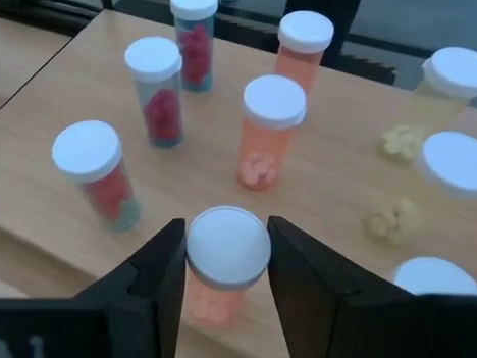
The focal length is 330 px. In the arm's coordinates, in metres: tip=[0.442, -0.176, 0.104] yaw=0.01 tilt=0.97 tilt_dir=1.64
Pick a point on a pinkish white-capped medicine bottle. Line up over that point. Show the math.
Pinkish white-capped medicine bottle: at (221, 288)
Spot straight below the gripper: (225, 232)
Offset right in the image: about -0.002 m
Offset up in the image: about -0.020 m
Image right, in the arm's axes = (cos(yaw), sin(yaw)) = (cos(0.01), sin(0.01)) = (1.000, 0.010)
Image up, in the arm's axes = (-sin(yaw), cos(yaw)) = (-0.010, 1.000)
Move = offset right * image right + offset up * image up = -0.002 * (1.000, 0.010) + (-0.020) * (-0.010, 1.000) = (-0.002, -0.020) m
Goal = tip + move = (0.442, -0.176) + (-0.002, -0.020) = (0.440, -0.196) m
Length of the move = sqrt((-0.002)^2 + (-0.020)^2) = 0.02010 m
Lined up to begin with (within 0.02 m)? 0.02010 >= 0.02, so no
